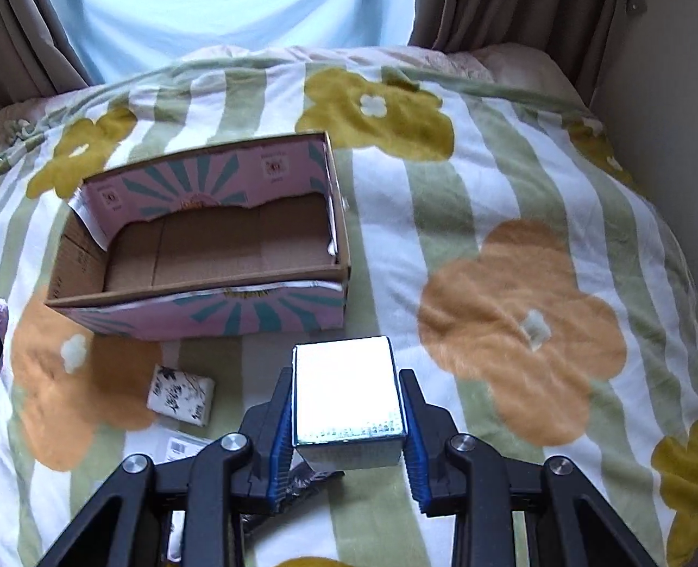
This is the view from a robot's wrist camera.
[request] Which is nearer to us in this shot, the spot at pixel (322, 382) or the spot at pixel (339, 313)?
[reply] The spot at pixel (322, 382)
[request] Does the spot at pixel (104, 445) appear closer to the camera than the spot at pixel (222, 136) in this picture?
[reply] Yes
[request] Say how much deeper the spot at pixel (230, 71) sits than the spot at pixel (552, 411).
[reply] 223 millimeters
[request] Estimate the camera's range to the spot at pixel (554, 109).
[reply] 559 millimeters
